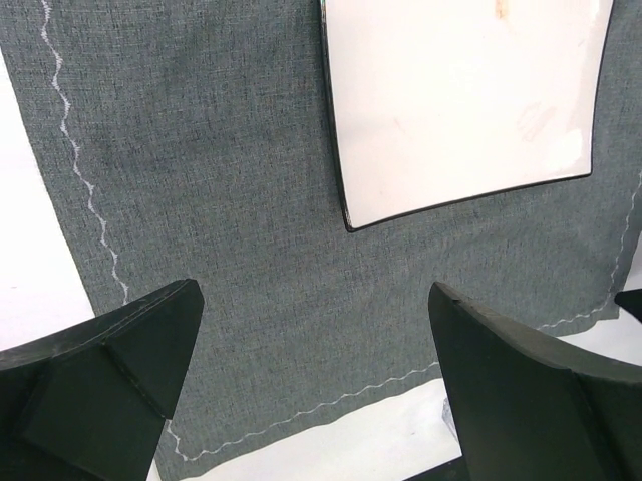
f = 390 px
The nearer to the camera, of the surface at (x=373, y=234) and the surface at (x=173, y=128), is the surface at (x=173, y=128).
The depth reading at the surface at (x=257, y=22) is 21 cm.
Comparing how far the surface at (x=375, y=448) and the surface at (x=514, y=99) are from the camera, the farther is the surface at (x=375, y=448).
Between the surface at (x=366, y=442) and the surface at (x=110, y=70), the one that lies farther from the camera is the surface at (x=366, y=442).
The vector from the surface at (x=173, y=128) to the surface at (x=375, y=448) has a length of 35 cm.
